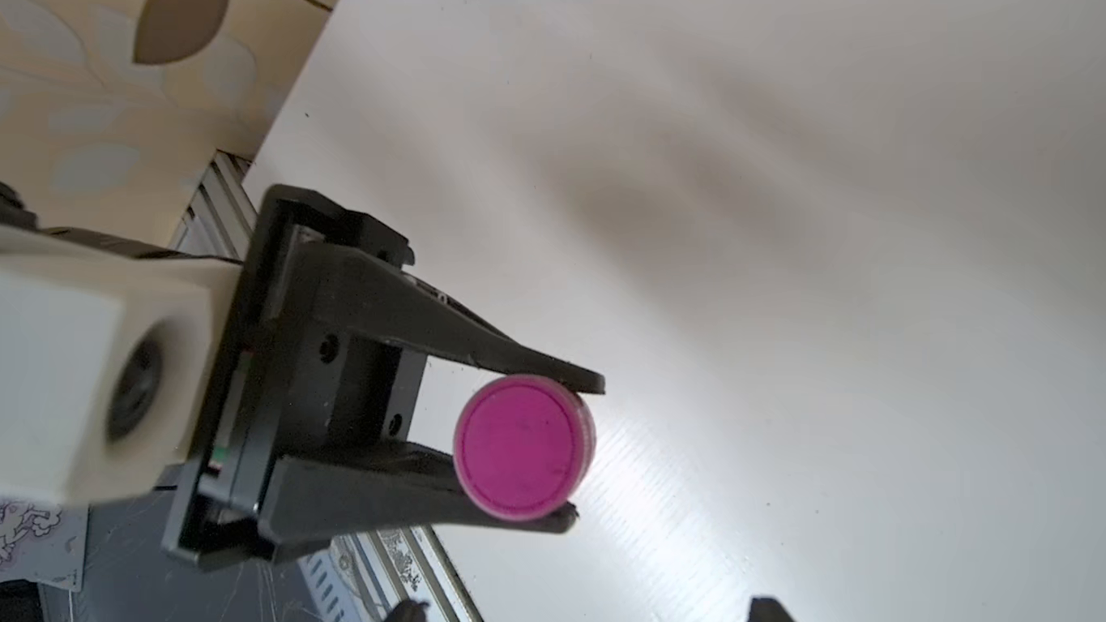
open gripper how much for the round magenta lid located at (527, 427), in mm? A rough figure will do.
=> 37 mm
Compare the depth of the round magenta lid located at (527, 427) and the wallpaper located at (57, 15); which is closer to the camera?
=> the round magenta lid
